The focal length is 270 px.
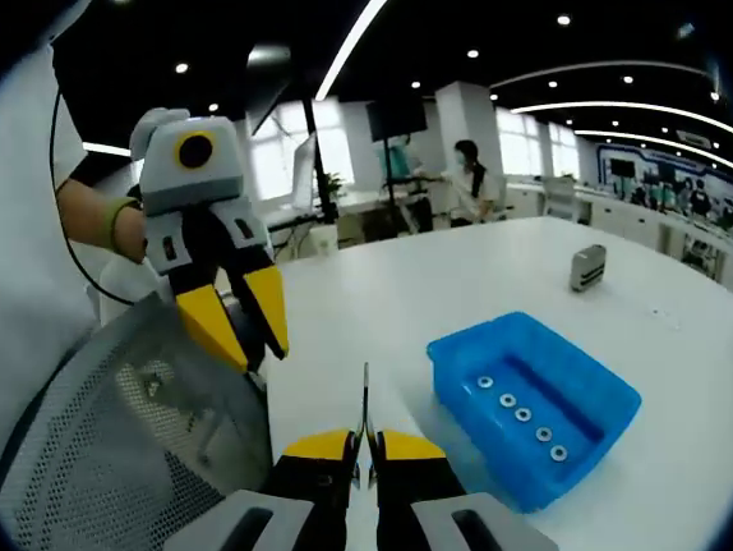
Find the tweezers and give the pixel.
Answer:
(365,400)

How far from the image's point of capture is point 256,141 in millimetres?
3693

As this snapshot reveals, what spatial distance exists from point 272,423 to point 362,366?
0.116 metres

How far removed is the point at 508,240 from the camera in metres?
0.682

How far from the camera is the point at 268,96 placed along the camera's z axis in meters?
0.685

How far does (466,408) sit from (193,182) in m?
0.250

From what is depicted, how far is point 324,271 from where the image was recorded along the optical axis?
608mm

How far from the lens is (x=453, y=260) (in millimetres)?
578

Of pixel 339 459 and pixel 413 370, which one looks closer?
pixel 339 459

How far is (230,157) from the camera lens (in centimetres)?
15.0

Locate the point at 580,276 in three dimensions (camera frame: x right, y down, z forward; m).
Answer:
(0.362, -0.007, 0.353)

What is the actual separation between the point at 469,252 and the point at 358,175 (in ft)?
13.417

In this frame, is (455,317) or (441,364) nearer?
(441,364)

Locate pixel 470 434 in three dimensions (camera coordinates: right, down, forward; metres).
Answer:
(0.083, 0.123, 0.175)

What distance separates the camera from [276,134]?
12.300 ft

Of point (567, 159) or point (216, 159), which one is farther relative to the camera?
point (567, 159)

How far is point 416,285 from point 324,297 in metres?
0.165

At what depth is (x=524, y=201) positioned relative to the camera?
277.0 cm
